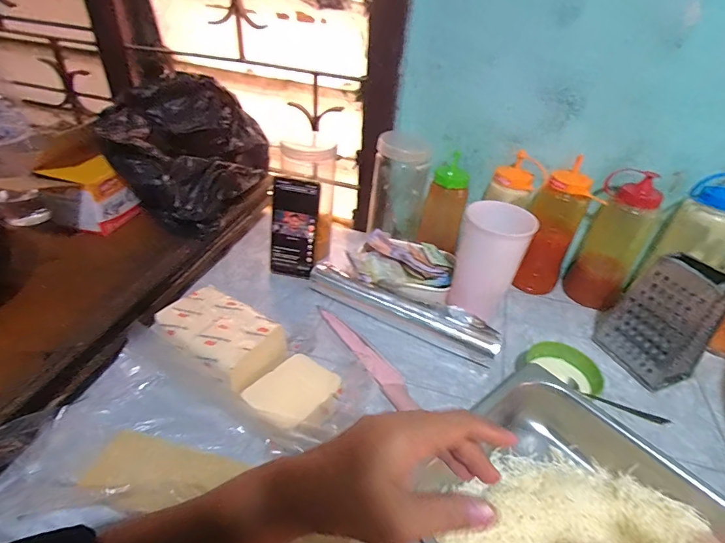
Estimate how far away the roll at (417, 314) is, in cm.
61.3
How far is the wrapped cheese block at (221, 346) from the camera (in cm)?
50.5
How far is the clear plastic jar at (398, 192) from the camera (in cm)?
71.2
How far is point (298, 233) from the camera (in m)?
0.648
